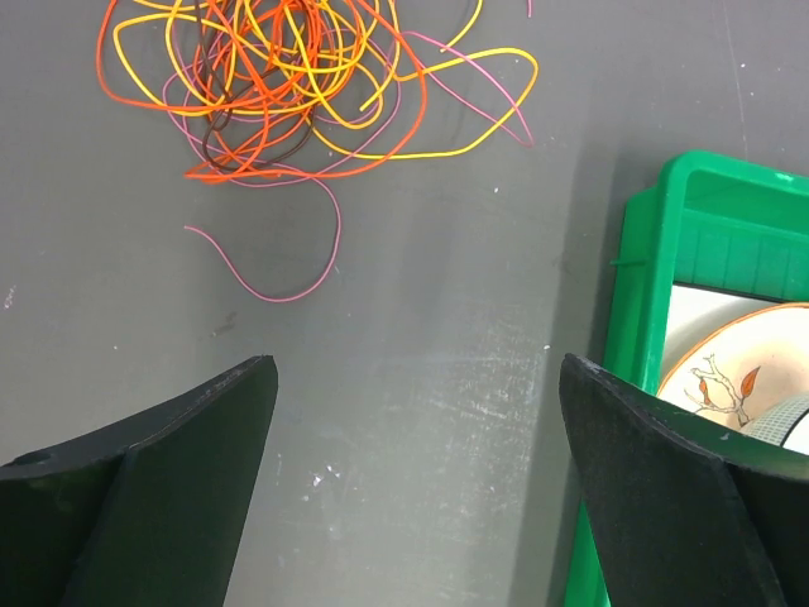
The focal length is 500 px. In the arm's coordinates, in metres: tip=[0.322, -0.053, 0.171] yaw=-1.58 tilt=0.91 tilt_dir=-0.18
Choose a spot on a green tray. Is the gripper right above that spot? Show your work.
Green tray: at (721, 224)
Going straight down, the gripper lands at: (363, 341)
Error right in the picture ≈ 0.249 m
Error up in the picture ≈ 0.078 m
Picture right, in the arm's axes = (cos(yaw), sin(yaw)) = (cos(-1.58), sin(-1.58)) = (-0.009, -1.000)
Picture up, in the arm's axes = (-sin(yaw), cos(yaw)) = (1.000, -0.009)
Move = error right * picture right + error up * picture up = 0.249 * (-0.009, -1.000) + 0.078 * (1.000, -0.009) = (0.076, -0.250) m
New position = tip + move = (0.322, -0.053) + (0.076, -0.250) = (0.398, -0.303) m
Length of the move = sqrt(0.076^2 + (-0.250)^2) = 0.261 m
Lined up (within 0.02 m)? 0.261 >= 0.02, so no
